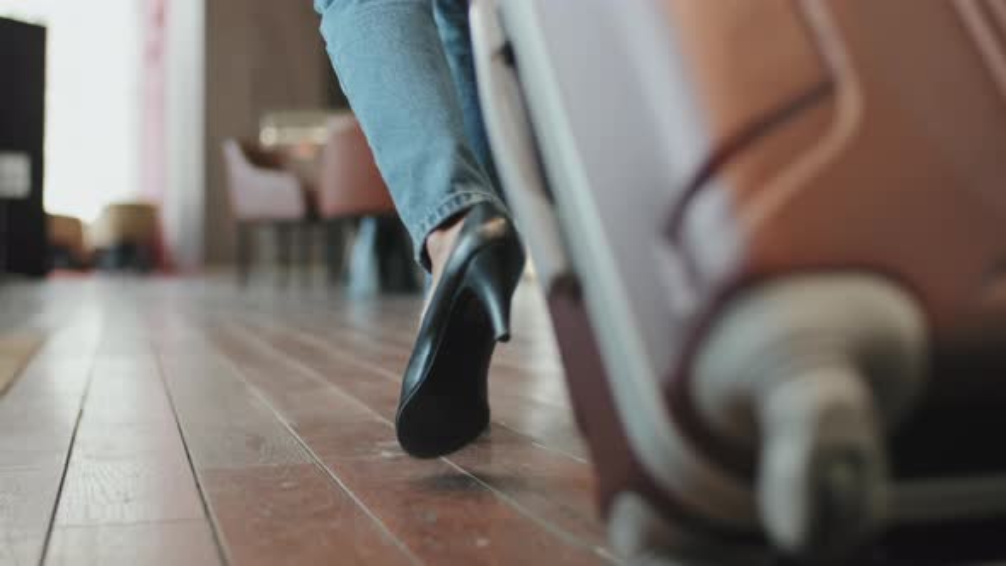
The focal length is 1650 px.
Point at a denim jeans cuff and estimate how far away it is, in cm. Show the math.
Location: (449, 213)
Endpoints: (415, 244), (488, 191)
Span in the image = √((488 − 415)² + (244 − 191)²) = 90 px
Actual span ≈ 8.4 cm
Depth = focal length × actual span / span in the image = 1650 × 8.4 / 90 = 154.0 cm
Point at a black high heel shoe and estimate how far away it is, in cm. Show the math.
Location: (461, 338)
Endpoints: (425, 457), (498, 212)
Span in the image = √((498 − 425)² + (457 − 212)²) = 256 px
Actual span ≈ 24.0 cm
Depth = focal length × actual span / span in the image = 1650 × 24.0 / 256 = 154.7 cm
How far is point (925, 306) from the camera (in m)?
1.220
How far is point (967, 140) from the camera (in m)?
1.241
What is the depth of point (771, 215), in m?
1.203
